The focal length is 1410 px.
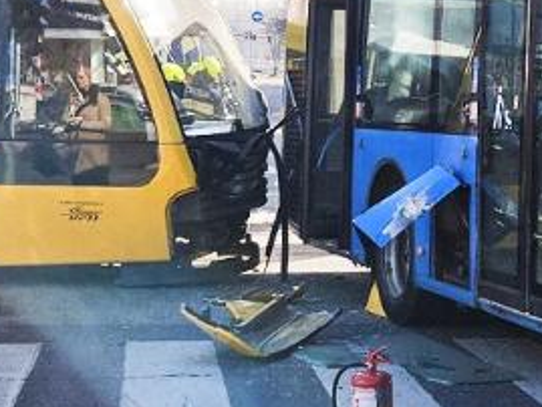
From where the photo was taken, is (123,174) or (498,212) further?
(123,174)

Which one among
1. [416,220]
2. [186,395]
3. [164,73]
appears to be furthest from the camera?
[164,73]

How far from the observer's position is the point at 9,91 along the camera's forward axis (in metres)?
11.4

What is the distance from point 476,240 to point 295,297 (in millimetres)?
1246

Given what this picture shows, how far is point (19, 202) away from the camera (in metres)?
11.3

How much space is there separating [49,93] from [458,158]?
3.65 meters

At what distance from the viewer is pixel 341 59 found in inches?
492

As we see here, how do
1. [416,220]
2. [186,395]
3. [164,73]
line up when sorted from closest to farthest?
[186,395], [416,220], [164,73]

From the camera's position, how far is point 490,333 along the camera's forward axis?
9863 mm

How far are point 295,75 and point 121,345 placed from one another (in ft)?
16.7

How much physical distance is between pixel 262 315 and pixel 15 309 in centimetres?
260

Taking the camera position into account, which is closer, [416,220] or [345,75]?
[416,220]

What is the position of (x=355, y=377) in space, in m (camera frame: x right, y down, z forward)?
(0.37, 0.76, 6.20)

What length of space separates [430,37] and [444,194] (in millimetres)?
1359

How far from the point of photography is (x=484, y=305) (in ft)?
29.2

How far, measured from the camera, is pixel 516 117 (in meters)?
8.39

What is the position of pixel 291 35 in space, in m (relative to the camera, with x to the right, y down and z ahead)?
(0.20, -1.69, 14.17)

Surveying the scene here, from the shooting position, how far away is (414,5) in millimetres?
10275

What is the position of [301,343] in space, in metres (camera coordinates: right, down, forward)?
(0.19, 0.87, 8.91)

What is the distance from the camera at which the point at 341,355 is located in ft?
28.9

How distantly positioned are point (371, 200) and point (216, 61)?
2.16m

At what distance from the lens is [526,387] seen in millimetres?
7930
